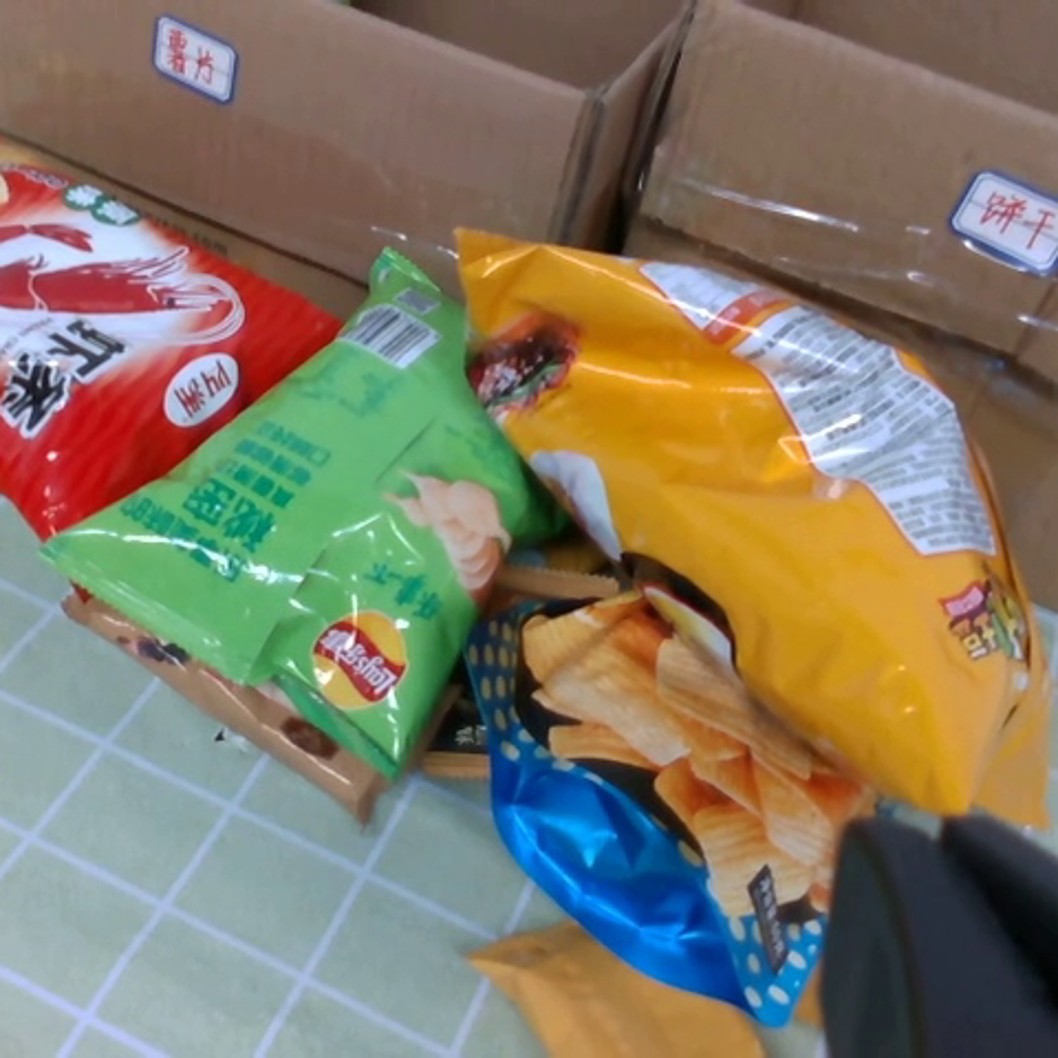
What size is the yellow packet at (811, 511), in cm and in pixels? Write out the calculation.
True size ≈ 21.9 cm
Endpoints: (573, 251), (1045, 766)
Apparent size = √((1045 - 573)² + (766 - 251)²) = 699 px
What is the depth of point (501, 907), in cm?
41.2
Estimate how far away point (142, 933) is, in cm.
39.2
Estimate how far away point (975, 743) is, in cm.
31.6
